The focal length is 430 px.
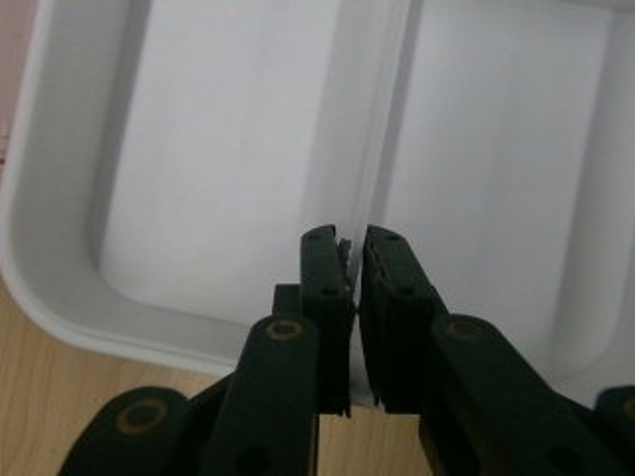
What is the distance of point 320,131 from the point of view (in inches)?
7.52

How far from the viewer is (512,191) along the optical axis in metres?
0.191

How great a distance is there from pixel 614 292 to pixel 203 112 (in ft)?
0.641

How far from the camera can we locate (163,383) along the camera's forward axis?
0.728 feet

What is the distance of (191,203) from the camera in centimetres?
19.1

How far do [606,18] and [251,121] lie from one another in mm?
164

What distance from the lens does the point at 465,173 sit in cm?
19.1

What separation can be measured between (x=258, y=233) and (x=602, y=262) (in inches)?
5.87

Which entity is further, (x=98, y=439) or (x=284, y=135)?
(x=284, y=135)

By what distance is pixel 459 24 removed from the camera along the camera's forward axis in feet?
0.635

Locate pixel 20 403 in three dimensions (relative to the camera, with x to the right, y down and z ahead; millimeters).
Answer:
(-160, 89, 225)

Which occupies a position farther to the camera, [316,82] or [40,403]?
[40,403]

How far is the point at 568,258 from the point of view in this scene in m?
0.190

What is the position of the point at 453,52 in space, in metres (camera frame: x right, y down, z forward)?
(0.060, -0.083, 0.193)

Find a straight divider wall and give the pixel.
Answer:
(381, 127)

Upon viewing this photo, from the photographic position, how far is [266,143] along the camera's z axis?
19.2 cm

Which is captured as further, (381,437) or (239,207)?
(381,437)

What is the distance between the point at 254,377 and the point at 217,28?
0.180 m
